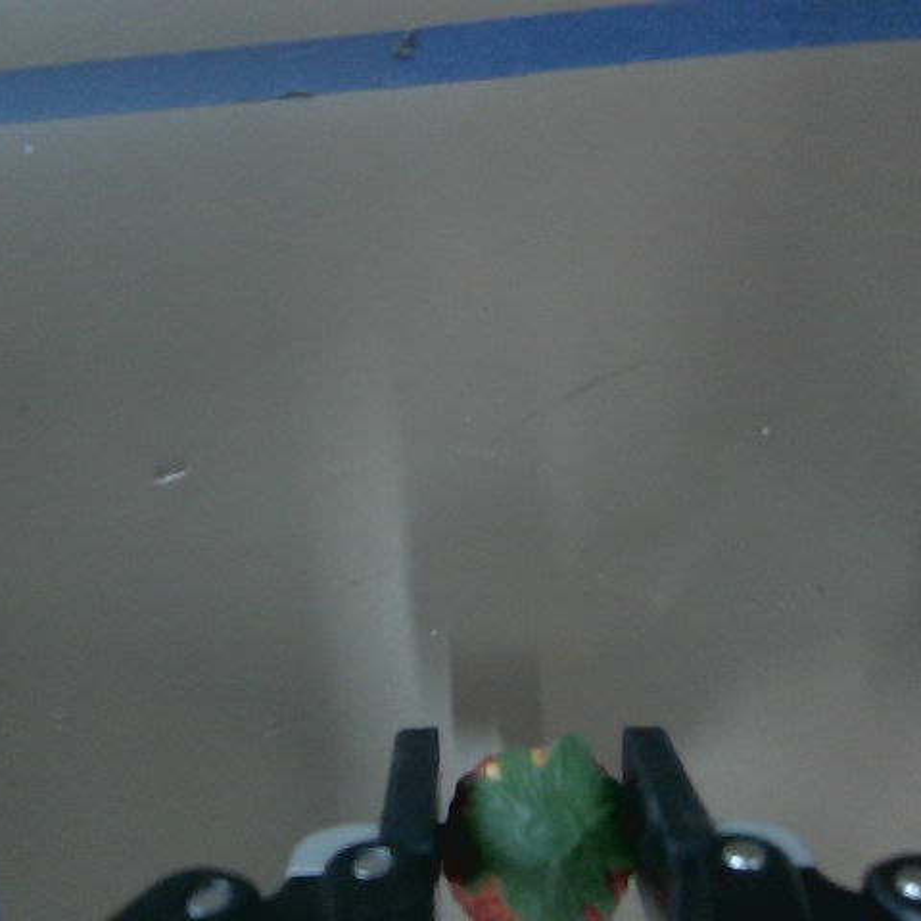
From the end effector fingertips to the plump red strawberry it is 3 centimeters.
